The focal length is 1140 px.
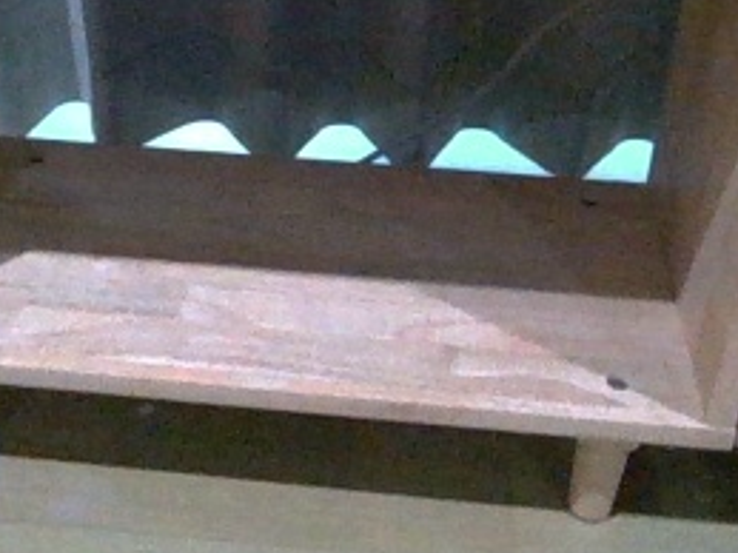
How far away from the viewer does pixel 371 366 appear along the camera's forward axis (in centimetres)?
73.0

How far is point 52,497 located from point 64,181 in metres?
0.249

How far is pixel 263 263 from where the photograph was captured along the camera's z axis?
2.678 ft

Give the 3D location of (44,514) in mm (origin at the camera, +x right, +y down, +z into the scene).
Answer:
(-223, 162, 781)

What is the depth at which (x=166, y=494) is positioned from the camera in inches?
31.45

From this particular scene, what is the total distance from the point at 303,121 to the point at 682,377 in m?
0.383

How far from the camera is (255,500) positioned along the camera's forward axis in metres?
0.797

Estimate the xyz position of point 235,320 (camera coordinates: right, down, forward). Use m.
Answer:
(-0.090, 0.029, 0.765)

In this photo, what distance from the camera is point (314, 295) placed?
0.792 meters

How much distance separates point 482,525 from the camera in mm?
784

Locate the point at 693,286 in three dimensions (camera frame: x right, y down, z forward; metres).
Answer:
(0.207, 0.006, 0.735)

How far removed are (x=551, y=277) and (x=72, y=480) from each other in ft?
1.203

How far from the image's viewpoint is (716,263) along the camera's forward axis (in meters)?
0.691

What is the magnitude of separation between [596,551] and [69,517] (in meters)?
0.356

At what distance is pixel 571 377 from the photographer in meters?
0.724

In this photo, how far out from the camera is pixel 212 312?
77.0 cm

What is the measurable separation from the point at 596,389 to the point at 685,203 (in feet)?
0.479

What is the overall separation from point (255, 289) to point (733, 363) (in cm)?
31.9
